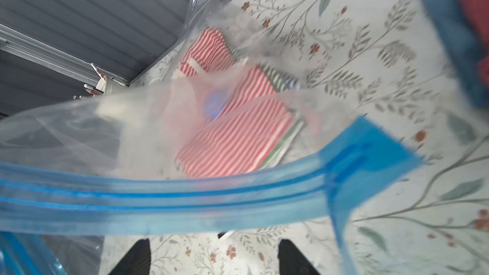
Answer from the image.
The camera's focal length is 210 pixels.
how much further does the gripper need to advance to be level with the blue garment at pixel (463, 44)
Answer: 12.4cm
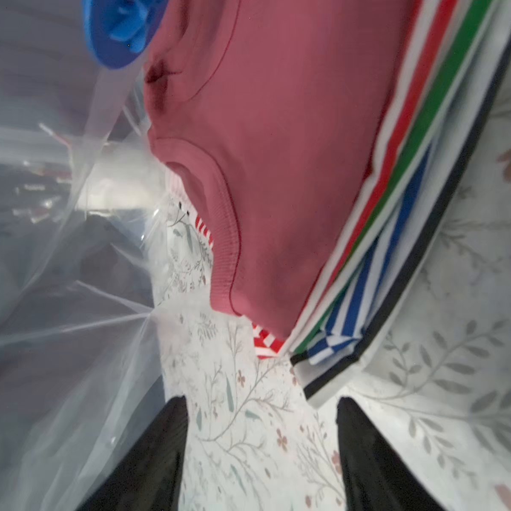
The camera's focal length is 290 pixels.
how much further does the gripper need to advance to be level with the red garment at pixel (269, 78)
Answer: 9.8cm
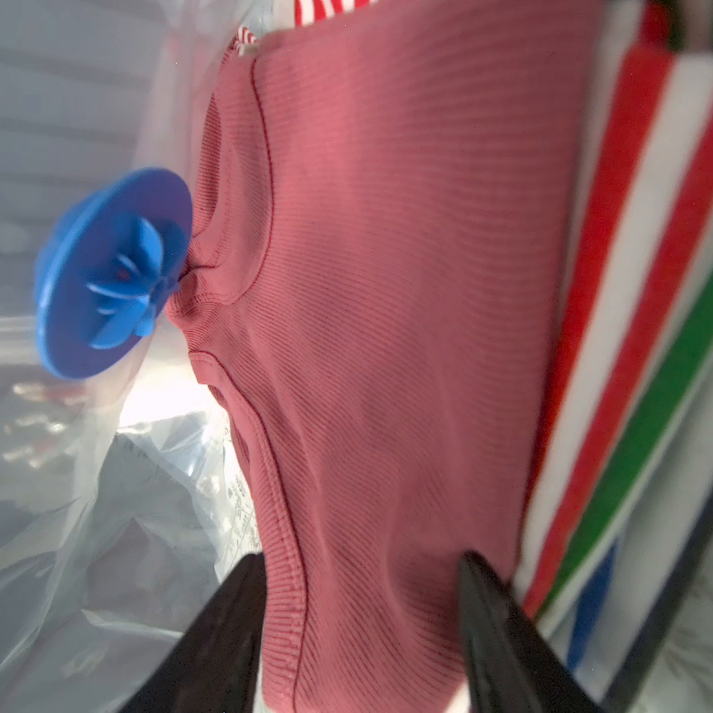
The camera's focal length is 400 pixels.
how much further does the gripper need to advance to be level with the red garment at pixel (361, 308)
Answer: 4.0cm
